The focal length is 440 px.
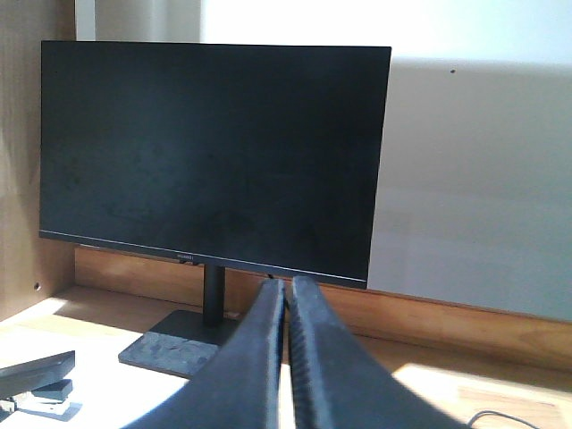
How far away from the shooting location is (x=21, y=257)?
80.3 centimetres

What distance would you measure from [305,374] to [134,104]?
64.9 cm

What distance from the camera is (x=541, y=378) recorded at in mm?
670

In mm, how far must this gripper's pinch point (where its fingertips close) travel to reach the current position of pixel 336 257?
485

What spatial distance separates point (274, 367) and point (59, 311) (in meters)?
0.868

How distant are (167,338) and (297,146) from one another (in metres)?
0.383

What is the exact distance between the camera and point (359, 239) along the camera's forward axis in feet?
1.916

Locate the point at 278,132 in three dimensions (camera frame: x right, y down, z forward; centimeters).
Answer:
(-0.9, -9.4, 60.3)

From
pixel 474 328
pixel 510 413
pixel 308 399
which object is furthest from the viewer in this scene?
pixel 474 328

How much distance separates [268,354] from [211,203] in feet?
1.901

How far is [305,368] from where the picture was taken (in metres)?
0.083

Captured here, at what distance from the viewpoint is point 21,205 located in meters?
0.789

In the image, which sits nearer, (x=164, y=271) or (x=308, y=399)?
(x=308, y=399)

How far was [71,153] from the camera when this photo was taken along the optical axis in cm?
72.0

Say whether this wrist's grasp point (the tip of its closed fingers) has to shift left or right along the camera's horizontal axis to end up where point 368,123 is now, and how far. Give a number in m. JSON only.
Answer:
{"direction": "right", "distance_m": 0.106}

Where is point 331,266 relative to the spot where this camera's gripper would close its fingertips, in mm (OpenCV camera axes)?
(62, 59, 481)

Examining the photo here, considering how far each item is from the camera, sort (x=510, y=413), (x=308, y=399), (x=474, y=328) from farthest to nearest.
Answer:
(x=474, y=328) > (x=510, y=413) > (x=308, y=399)

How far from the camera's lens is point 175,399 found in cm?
6.5

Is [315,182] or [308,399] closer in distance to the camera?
[308,399]

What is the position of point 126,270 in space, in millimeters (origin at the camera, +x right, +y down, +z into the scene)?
(-320, 138, 896)

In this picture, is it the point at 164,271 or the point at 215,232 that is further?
the point at 164,271

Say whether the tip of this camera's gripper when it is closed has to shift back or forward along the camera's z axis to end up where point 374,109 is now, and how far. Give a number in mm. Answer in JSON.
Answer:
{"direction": "forward", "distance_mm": 440}

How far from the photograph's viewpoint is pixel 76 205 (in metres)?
0.727

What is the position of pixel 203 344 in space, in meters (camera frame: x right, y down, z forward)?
(-0.130, 0.228, 0.708)

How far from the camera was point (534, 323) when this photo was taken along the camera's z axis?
0.693 m

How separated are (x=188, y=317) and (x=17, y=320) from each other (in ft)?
0.964

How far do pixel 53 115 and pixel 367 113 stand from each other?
503 millimetres
